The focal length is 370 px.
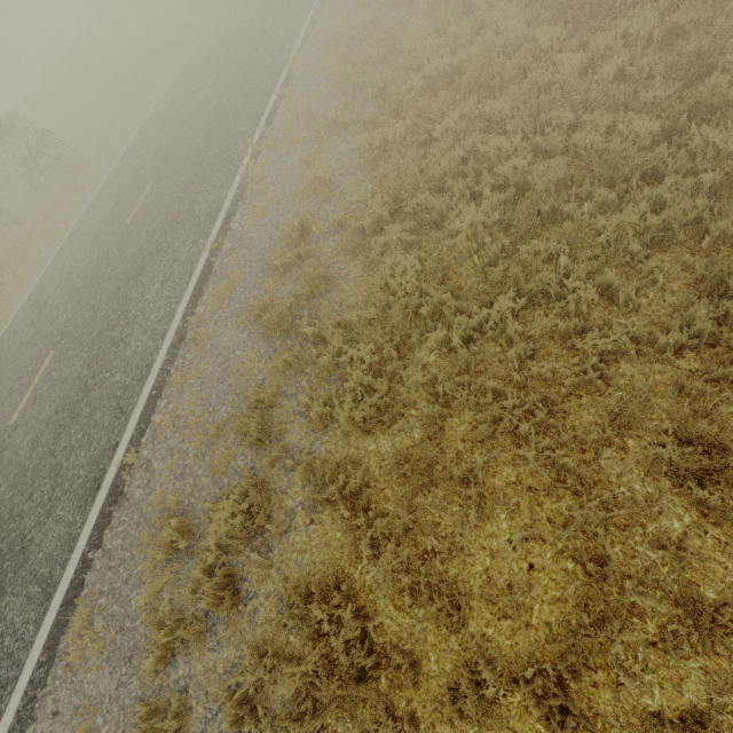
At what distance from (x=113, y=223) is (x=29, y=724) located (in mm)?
10955

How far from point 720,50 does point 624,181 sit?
2.40 m

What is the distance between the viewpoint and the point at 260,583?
4.29m

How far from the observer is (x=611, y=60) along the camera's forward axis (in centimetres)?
588

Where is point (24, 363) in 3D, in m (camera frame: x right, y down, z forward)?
(-8.17, -0.07, 8.76)

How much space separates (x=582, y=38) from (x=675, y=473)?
7746mm

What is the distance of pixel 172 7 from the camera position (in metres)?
23.9

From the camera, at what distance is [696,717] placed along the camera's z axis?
8.93 feet

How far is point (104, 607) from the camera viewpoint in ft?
16.5

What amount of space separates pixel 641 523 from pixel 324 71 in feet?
41.4

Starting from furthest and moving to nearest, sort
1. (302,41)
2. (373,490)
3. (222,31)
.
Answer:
(222,31)
(302,41)
(373,490)

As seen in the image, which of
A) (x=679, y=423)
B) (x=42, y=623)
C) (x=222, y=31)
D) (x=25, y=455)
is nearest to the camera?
(x=679, y=423)

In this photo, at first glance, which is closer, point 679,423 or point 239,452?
point 679,423

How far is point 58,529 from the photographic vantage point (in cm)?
583

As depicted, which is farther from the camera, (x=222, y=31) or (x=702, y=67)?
(x=222, y=31)

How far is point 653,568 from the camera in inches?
123

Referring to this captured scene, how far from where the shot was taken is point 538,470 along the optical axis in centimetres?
379

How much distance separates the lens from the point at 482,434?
4195 mm

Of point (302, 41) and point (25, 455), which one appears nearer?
point (25, 455)

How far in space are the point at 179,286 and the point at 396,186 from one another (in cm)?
498

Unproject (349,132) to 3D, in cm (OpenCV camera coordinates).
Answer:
(-37, -527, 824)

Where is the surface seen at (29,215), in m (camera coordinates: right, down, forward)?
(-13.41, -5.99, 14.57)

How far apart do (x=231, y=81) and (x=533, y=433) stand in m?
14.8
